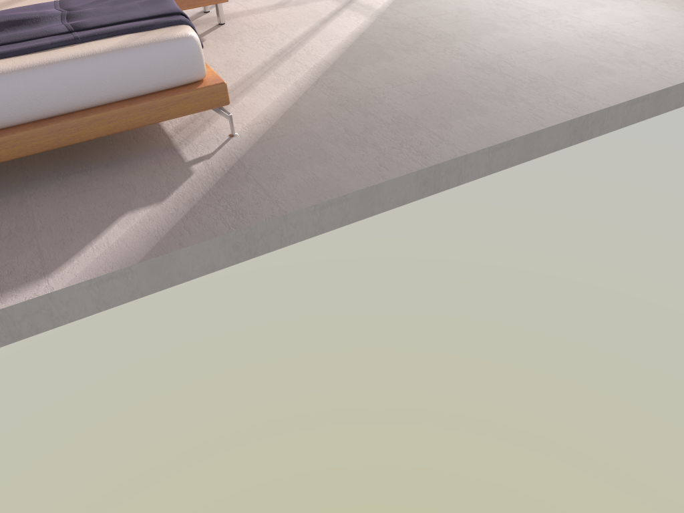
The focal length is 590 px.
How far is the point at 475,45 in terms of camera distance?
418 cm

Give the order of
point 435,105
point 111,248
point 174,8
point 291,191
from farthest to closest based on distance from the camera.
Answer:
point 435,105 → point 174,8 → point 291,191 → point 111,248

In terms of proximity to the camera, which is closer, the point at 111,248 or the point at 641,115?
the point at 111,248

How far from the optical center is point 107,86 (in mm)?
2844

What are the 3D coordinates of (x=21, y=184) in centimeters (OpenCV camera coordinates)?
(-160, -36, 297)

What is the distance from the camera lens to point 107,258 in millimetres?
2451

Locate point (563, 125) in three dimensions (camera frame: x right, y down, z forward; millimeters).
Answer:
(1204, -710, 3222)

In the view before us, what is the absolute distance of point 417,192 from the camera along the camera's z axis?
296 centimetres

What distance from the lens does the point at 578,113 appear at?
328 cm

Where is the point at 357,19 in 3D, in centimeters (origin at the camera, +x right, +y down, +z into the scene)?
(13, -191, 478)

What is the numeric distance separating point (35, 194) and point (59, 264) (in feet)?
2.12

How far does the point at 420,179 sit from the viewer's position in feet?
9.60

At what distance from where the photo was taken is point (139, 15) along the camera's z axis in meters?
3.09

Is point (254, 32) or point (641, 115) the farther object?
point (254, 32)

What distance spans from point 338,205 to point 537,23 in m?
2.75

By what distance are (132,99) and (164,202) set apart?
0.60m

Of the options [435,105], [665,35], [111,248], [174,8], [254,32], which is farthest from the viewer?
[254,32]

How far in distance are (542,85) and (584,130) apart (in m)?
0.45

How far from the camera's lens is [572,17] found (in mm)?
4549

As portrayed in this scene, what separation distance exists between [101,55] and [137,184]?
2.02 feet

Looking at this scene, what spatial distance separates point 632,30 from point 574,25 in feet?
1.31

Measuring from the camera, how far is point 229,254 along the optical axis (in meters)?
2.61

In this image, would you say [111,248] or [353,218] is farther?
[353,218]
